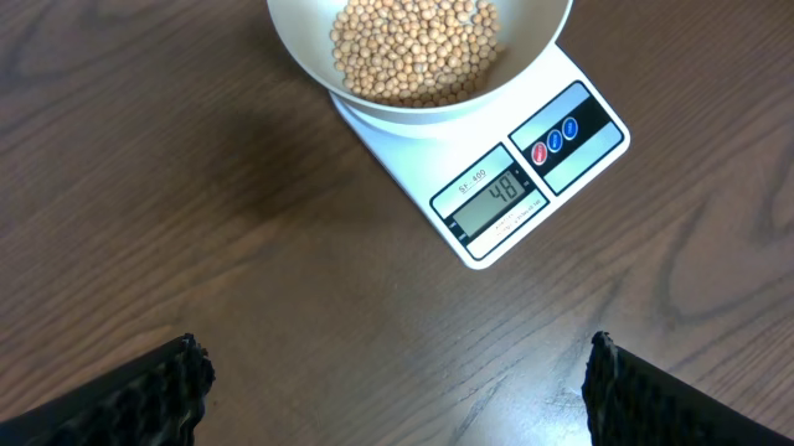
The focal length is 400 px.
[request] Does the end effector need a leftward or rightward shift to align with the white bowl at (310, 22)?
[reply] left
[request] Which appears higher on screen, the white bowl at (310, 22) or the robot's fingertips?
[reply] the white bowl at (310, 22)
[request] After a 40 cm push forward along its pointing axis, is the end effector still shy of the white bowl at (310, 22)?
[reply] no
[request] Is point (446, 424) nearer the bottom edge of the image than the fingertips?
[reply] yes
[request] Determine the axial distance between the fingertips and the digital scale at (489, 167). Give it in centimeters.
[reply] 20.3 cm
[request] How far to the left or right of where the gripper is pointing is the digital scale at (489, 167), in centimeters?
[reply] 6.3 cm right
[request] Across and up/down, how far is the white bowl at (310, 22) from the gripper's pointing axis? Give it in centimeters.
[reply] 5.8 cm left, then 7.4 cm up
